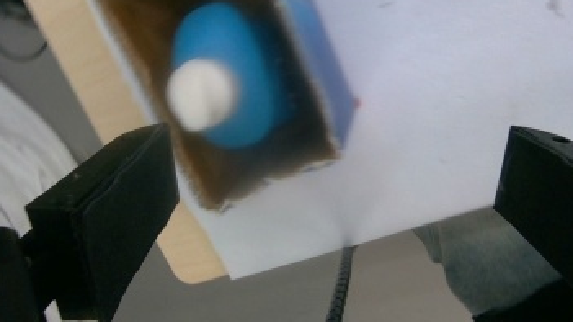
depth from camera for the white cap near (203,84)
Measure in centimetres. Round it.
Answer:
~16 centimetres
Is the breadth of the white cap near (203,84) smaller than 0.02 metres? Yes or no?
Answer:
no
